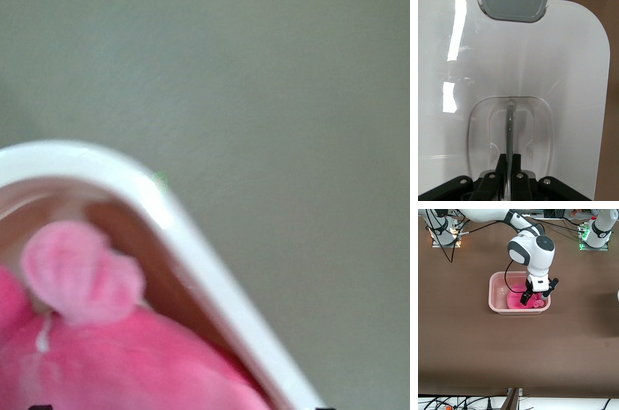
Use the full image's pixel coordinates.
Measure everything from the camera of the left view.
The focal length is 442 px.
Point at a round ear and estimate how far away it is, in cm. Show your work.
Pixel: (79, 270)
Endpoints: (34, 236), (129, 315)
Size in the image = sqrt((129 - 34)^2 + (315 - 236)^2) = 124 px
Real size: about 6.1 cm
Depth = focal length * real size / size in the image = 442 * 6.1 / 124 = 21.7 cm
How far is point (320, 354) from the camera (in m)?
0.371
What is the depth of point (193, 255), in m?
0.239
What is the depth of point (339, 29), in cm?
34.7
